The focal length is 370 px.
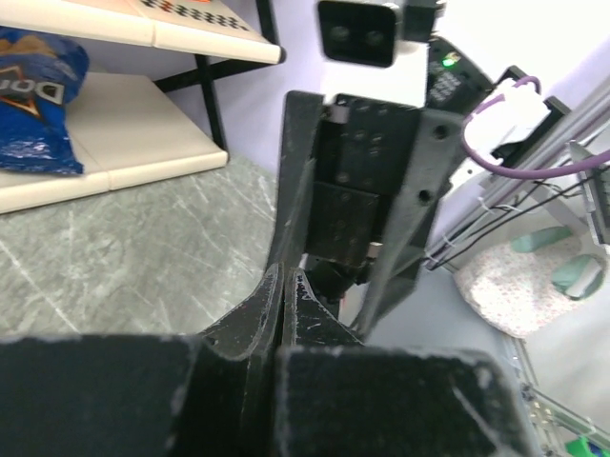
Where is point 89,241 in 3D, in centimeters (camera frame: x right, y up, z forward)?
(-25.4, -1.2, 43.9)

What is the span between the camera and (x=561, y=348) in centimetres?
107.6

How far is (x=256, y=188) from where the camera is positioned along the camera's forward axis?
70.0cm

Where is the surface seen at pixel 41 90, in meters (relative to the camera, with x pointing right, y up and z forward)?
(-0.307, 0.164, 0.432)

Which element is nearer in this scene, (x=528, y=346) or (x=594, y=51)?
(x=594, y=51)

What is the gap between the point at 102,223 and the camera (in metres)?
0.465

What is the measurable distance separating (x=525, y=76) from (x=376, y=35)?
36.5 cm

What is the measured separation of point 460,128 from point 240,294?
1.283 feet

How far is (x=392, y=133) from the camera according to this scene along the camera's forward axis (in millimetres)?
199

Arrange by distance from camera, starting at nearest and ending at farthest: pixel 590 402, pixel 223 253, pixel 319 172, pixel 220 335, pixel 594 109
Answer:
pixel 220 335
pixel 319 172
pixel 223 253
pixel 594 109
pixel 590 402

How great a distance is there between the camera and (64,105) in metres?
0.452

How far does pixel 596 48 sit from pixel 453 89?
0.596 meters

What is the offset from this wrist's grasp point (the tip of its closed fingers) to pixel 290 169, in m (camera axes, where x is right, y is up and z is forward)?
(-0.001, 0.049, 0.046)

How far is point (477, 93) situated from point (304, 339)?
23.2 cm

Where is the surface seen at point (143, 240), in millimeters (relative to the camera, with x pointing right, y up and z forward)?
(-208, -12, 482)

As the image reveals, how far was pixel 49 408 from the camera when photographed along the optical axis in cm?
3.1

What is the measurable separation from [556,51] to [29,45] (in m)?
0.816

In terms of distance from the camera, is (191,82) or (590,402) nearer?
(191,82)

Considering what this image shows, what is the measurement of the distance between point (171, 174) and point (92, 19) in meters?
0.270

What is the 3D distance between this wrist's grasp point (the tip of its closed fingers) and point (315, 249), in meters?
0.087

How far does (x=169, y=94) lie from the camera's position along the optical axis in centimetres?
71.5

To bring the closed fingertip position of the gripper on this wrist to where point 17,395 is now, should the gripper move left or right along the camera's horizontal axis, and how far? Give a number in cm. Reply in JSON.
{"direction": "left", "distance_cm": 1.8}

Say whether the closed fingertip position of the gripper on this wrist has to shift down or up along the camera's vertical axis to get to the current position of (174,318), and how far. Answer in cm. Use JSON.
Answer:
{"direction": "down", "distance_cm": 8.4}

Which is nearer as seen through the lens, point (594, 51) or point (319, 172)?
point (319, 172)

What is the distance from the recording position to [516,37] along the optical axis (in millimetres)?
634

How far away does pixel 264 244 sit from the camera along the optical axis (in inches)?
23.85

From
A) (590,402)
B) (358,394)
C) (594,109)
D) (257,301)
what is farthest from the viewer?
(590,402)
